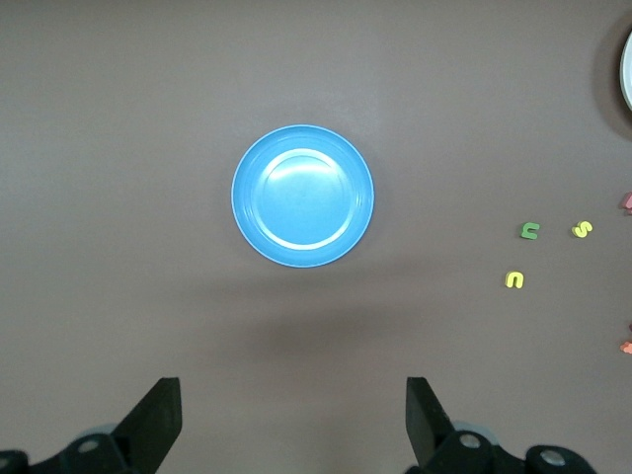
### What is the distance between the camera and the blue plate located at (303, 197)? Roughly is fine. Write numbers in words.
twenty-two inches

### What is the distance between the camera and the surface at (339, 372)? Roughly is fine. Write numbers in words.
twenty-three inches

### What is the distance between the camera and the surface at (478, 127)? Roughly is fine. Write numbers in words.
twenty-one inches

